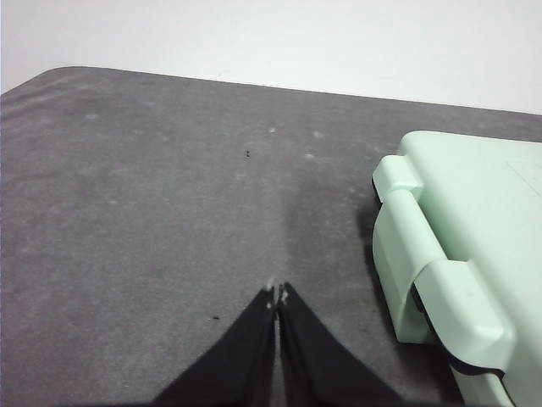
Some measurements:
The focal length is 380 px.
Is distance camera to the spot at <292, 266> smaller than 530 millimetres? Yes or no?
Answer: yes
How far does the spot at <390, 157> lie from the point of view of this shot? In millimeters, please. Roughly is fine. Number only.
Answer: 305
Say how far the spot at <390, 157> is from the spot at <6, 82>. In millimeters, please. Roughly is fine. Number only.
Answer: 693
The spot at <529, 138> closer than the spot at <82, 286>? Yes or no?
Answer: no
I need to know if the spot at <460, 34> is closer than 1500 millimetres to the camera. Yes or no?
Answer: yes
Work out how far the spot at <476, 108> is from the camera's viewpoint. In millimeters, please. Roughly is fine. Number only.
Answer: 696
